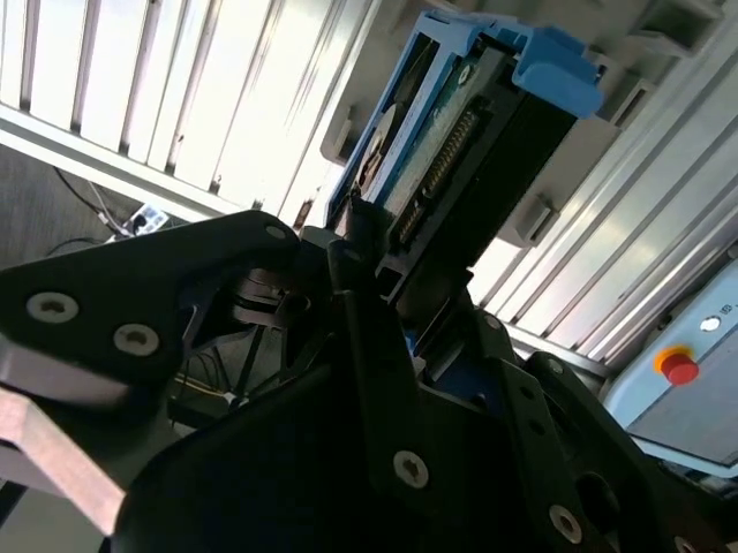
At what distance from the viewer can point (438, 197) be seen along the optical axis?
115 mm

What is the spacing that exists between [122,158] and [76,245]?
122.5 cm

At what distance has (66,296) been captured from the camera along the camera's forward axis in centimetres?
6.9

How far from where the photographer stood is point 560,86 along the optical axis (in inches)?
3.74

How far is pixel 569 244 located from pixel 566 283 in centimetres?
4.4

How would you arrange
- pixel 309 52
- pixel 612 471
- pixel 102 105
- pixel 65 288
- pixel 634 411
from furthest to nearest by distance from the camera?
pixel 634 411 > pixel 102 105 > pixel 309 52 > pixel 612 471 > pixel 65 288

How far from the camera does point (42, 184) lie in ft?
4.282

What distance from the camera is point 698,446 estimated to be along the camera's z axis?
51.9 cm

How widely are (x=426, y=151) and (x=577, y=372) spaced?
0.459m

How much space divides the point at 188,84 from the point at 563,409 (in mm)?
364

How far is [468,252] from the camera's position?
11.9cm

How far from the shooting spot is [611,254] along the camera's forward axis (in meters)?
0.429

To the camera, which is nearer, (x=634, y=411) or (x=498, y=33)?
(x=498, y=33)

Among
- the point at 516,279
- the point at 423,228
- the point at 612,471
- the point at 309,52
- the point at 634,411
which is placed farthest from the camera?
the point at 634,411

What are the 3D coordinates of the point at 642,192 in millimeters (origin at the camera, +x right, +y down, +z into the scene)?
(241, -71, 396)

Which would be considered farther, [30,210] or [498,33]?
[30,210]

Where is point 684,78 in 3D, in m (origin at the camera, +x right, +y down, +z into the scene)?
(0.243, -0.150, 0.346)

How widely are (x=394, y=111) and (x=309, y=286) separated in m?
0.101

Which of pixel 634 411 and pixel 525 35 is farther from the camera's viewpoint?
pixel 634 411

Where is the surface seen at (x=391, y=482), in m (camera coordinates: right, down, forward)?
(0.003, 0.028, 0.061)

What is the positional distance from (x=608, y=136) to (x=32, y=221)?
1.562 meters

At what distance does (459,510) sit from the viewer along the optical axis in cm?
6.8

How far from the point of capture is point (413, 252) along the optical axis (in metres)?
0.121
